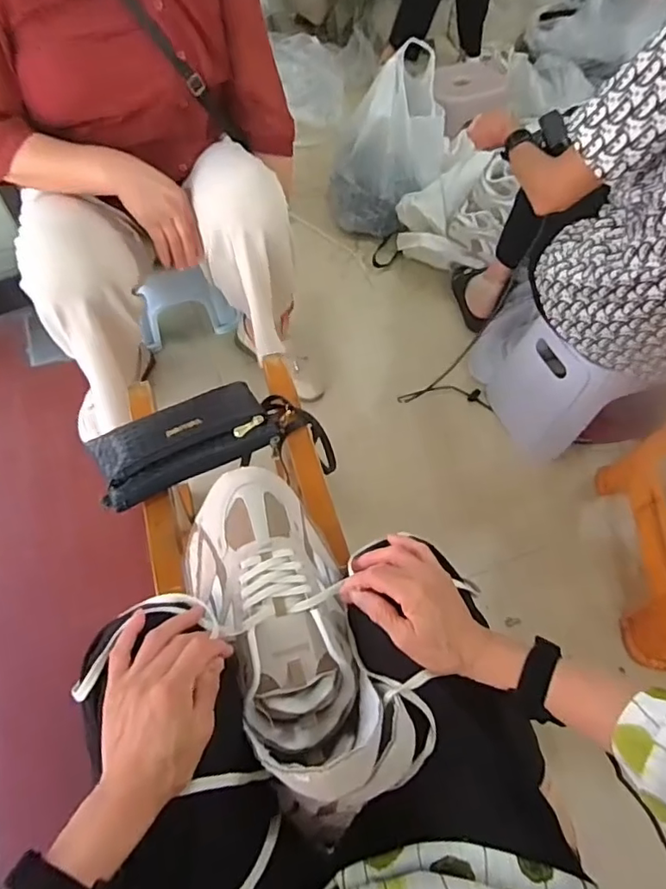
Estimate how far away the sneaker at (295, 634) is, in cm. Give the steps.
Opposite edges: (223, 473), (355, 791)
Physical size across the view ≈ 31.5 cm
Apparent size = √((355 − 223)² + (791 − 473)²) = 344 px
Focal length ≈ 550 px
Distance = focal length × physical size ÷ apparent size = 550 × 31.5 ÷ 344 = 50.4 cm
